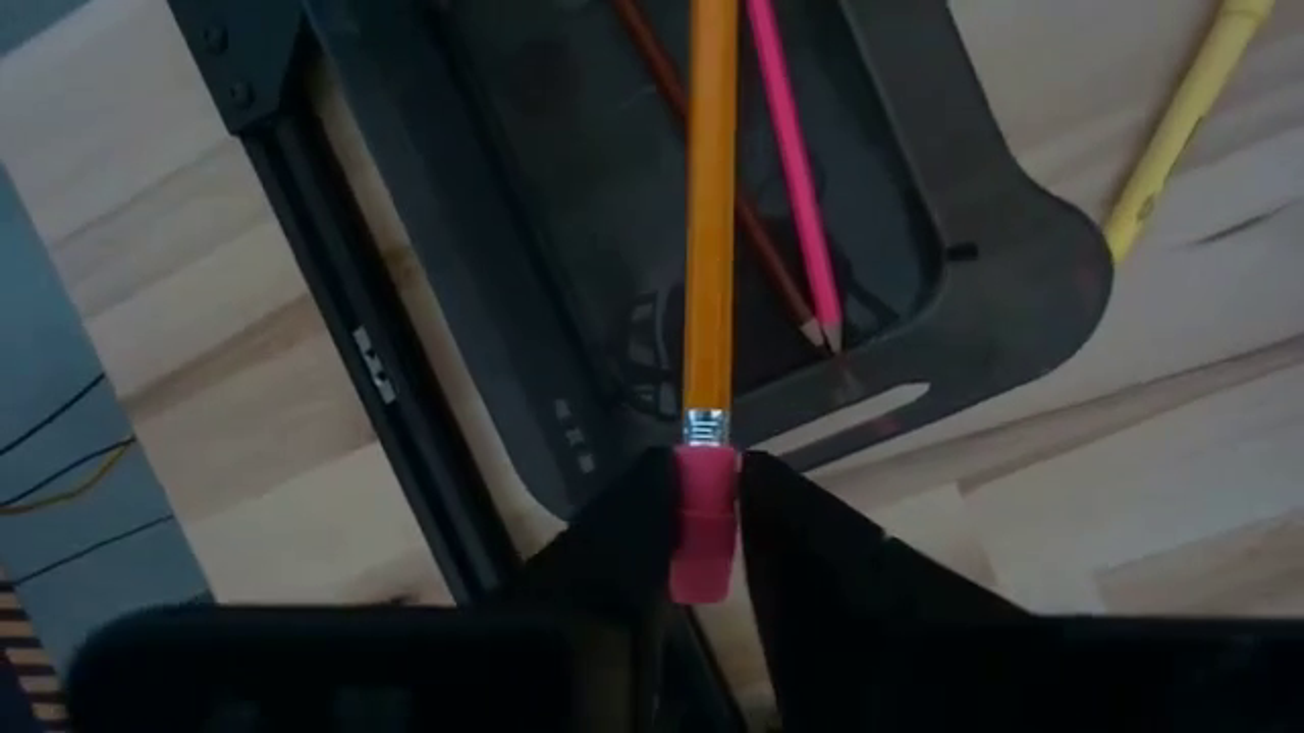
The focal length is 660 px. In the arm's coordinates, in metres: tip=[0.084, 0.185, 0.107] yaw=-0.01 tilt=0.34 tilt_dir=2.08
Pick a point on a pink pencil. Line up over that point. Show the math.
Pink pencil: at (795, 172)
Going straight down, the gripper lands at: (717, 487)
Error right in the image ~ 0.015 m
Error up in the image ~ 0.077 m
Image right, in the arm's axes = (cos(yaw), sin(yaw)) = (cos(-0.01), sin(-0.01)) = (1.000, -0.010)
Image up, in the arm's axes = (-sin(yaw), cos(yaw)) = (0.010, 1.000)
Move = error right * image right + error up * image up = 0.015 * (1.000, -0.010) + 0.077 * (0.010, 1.000) = (0.016, 0.077) m
Goal = tip + move = (0.084, 0.185) + (0.016, 0.077) = (0.100, 0.262) m
Distance to move = sqrt(0.016**2 + 0.077**2) = 0.079 m
Lined up to begin with (within 0.02 m)? 0.079 >= 0.02, so no
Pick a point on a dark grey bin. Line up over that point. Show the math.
Dark grey bin: at (897, 227)
Going straight down, the gripper lands at: (717, 487)
Error right in the image ~ 0.047 m
Error up in the image ~ 0.059 m
Image right, in the arm's axes = (cos(yaw), sin(yaw)) = (cos(-0.01), sin(-0.01)) = (1.000, -0.010)
Image up, in the arm's axes = (-sin(yaw), cos(yaw)) = (0.010, 1.000)
Move = error right * image right + error up * image up = 0.047 * (1.000, -0.010) + 0.059 * (0.010, 1.000) = (0.048, 0.059) m
Goal = tip + move = (0.084, 0.185) + (0.048, 0.059) = (0.132, 0.244) m
Distance to move = sqrt(0.048**2 + 0.059**2) = 0.076 m
Lined up to begin with (within 0.02 m)? 0.076 >= 0.02, so no
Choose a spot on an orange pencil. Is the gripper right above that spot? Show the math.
Orange pencil: at (712, 204)
Going straight down, the gripper lands at: (717, 487)
Error right in the image ~ 0.000 m
Error up in the image ~ 0.046 m
Image right, in the arm's axes = (cos(yaw), sin(yaw)) = (cos(-0.01), sin(-0.01)) = (1.000, -0.010)
Image up, in the arm's axes = (-sin(yaw), cos(yaw)) = (0.010, 1.000)
Move = error right * image right + error up * image up = 0.000 * (1.000, -0.010) + 0.046 * (0.010, 1.000) = (0.000, 0.046) m
Goal = tip + move = (0.084, 0.185) + (0.000, 0.046) = (0.084, 0.231) m
Distance to move = sqrt(0.000**2 + 0.046**2) = 0.046 m
Lined up (within 0.02 m)? 0.046 >= 0.02, so no
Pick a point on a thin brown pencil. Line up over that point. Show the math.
Thin brown pencil: at (661, 68)
Going straight down, the gripper lands at: (717, 487)
Error right in the image ~ -0.027 m
Error up in the image ~ 0.113 m
Image right, in the arm's axes = (cos(yaw), sin(yaw)) = (cos(-0.01), sin(-0.01)) = (1.000, -0.010)
Image up, in the arm's axes = (-sin(yaw), cos(yaw)) = (0.010, 1.000)
Move = error right * image right + error up * image up = -0.027 * (1.000, -0.010) + 0.113 * (0.010, 1.000) = (-0.026, 0.113) m
Goal = tip + move = (0.084, 0.185) + (-0.026, 0.113) = (0.058, 0.298) m
Distance to move = sqrt((-0.026)**2 + 0.113**2) = 0.116 m
Lined up to begin with (within 0.02 m)? 0.116 >= 0.02, so no
